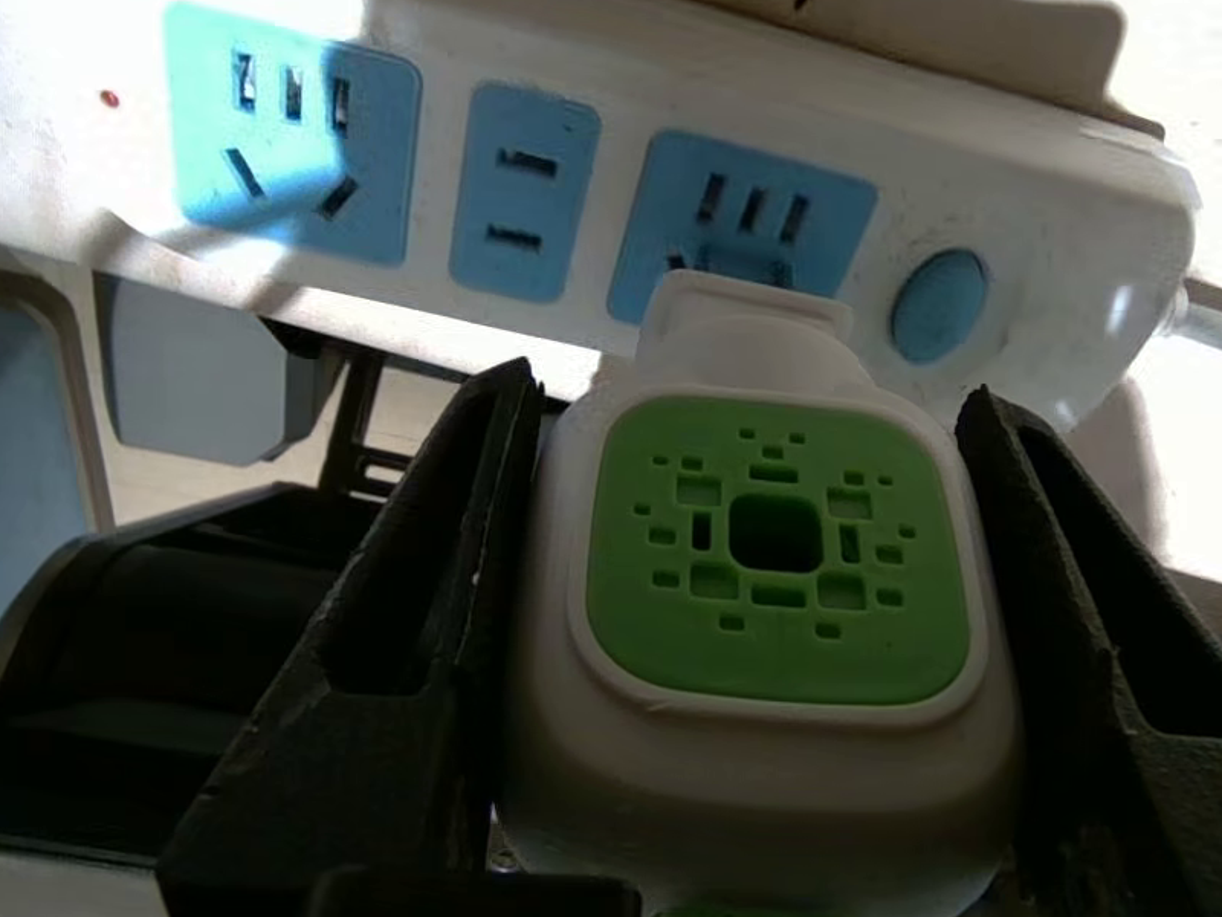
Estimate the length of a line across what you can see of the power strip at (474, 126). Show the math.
Physical span ~ 16.9 cm
Edge pixels: (62, 37), (1180, 280)
Span in pixels = sqrt((1180 - 62)**2 + (280 - 37)**2) = 1144 px
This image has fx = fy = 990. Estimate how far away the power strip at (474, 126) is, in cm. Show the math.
Depth = focal length * physical span / span in pixels = 990 * 16.9 / 1144 = 14.6 cm
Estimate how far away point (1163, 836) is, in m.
0.064
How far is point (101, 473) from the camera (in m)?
1.228
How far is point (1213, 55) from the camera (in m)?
0.158
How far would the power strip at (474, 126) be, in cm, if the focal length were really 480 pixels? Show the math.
Depth = focal length * physical span / span in pixels = 480 * 16.9 / 1144 = 7.1 cm
